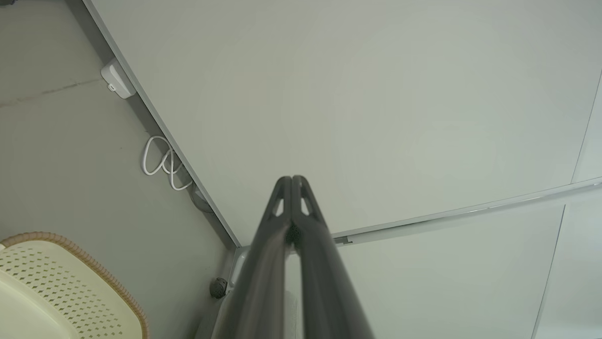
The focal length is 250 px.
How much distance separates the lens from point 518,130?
683 mm

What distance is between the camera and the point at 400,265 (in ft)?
3.269

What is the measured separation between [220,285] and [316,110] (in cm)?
68.6

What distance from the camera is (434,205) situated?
839mm

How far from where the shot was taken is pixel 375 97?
65.9cm

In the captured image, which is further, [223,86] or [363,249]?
[363,249]

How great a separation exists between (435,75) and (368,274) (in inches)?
31.50

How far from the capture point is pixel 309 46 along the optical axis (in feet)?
1.970

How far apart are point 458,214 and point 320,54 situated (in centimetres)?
71.0

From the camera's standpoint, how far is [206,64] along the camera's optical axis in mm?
629

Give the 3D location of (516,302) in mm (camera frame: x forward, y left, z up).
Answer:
(1075, -976, -602)

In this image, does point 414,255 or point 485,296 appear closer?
point 414,255

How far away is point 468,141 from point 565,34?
32.8 cm

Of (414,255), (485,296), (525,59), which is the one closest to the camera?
(525,59)

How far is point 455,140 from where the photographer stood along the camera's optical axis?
2.328 feet

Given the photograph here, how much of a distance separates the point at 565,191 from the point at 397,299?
29.56 inches

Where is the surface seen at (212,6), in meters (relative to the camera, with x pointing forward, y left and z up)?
(0.562, 0.208, 0.384)

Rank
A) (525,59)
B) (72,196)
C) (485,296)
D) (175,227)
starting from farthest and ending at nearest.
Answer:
(485,296) → (175,227) → (525,59) → (72,196)

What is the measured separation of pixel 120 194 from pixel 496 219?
3.833 feet

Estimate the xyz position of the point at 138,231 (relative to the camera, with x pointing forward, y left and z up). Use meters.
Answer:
(0.639, 0.430, -0.163)

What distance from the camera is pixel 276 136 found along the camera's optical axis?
28.67 inches

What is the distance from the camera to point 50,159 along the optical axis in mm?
476

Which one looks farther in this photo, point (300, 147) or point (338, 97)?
point (300, 147)
